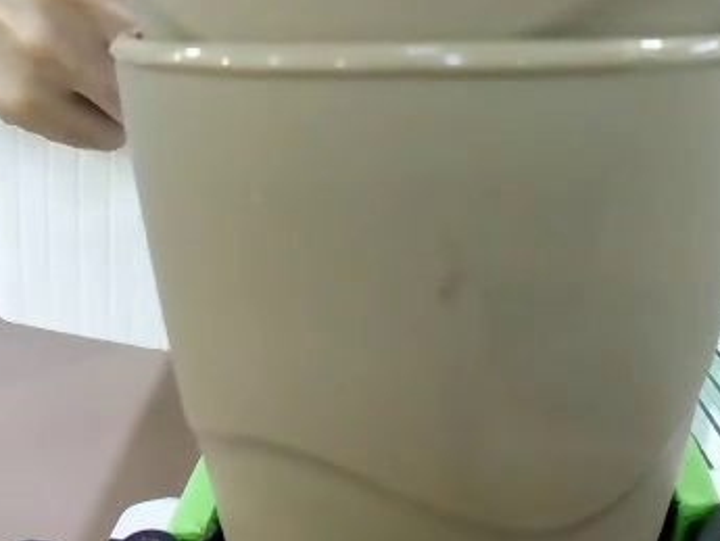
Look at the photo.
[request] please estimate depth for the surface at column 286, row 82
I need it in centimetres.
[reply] 6.0 cm
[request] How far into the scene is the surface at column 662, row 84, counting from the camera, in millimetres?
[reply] 60 mm
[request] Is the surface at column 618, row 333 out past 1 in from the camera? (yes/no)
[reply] yes
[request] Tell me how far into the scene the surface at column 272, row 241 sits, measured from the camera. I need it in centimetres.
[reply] 6.8 cm
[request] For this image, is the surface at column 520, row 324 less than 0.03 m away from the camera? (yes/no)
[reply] no
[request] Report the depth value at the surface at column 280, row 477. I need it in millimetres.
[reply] 82 mm
